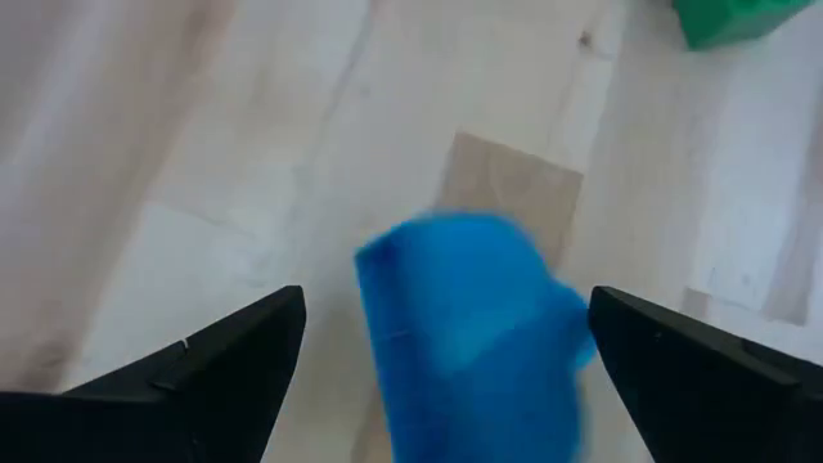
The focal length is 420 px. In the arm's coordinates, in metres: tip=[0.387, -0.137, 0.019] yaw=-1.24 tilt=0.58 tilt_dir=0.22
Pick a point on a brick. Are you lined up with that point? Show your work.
Brick: pixel (470, 327)
Going straight down, the gripper lands at: (452, 308)
Offset right in the picture ~ 0.004 m
Offset up in the picture ~ -0.004 m
Picture right, in the arm's axes = (cos(yaw), sin(yaw)) = (cos(-1.24), sin(-1.24)) = (0.325, -0.946)
Picture up, in the arm's axes = (-sin(yaw), cos(yaw)) = (0.946, 0.325)
Move = offset right * picture right + offset up * picture up = 0.004 * (0.325, -0.946) + (-0.004) * (0.946, 0.325) = (-0.002, -0.005) m
Goal = tip + move = (0.387, -0.137) + (-0.002, -0.005) = (0.385, -0.142) m
Length of the move = sqrt((-0.002)**2 + (-0.005)**2) = 0.005 m
Lined up (within 0.02 m)? 0.005 < 0.02, so yes
